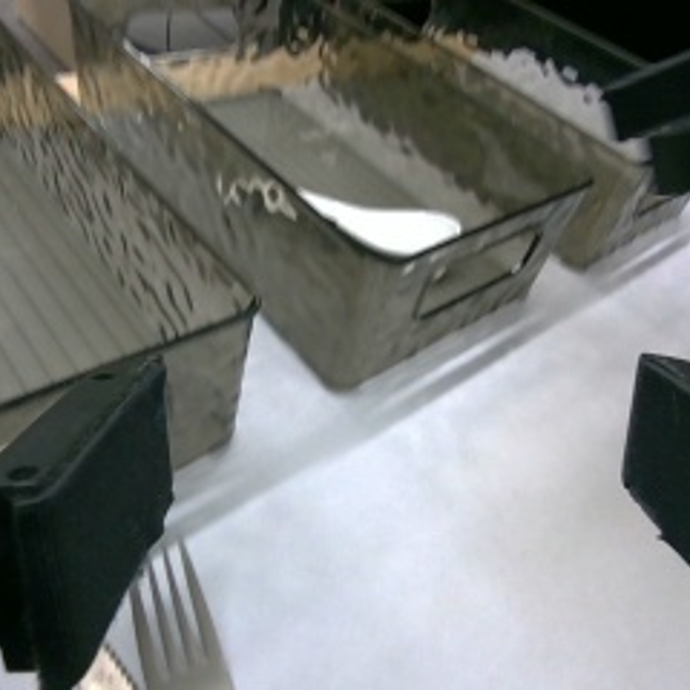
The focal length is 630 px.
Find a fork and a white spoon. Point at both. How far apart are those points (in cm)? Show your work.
Fork: pixel (173, 633), depth ≈ 19.8 cm
White spoon: pixel (403, 231), depth ≈ 34.7 cm
Difference across the image ≈ 17.7 cm
Depth difference = 34.7 − 19.8 = 14.9 cm
Total distance = √(difference across the image² + depth difference²) = √(17.7² + 14.9²) = 23.1 cm
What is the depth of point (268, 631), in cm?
20.5
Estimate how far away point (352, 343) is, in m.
0.256
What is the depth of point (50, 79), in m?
0.269
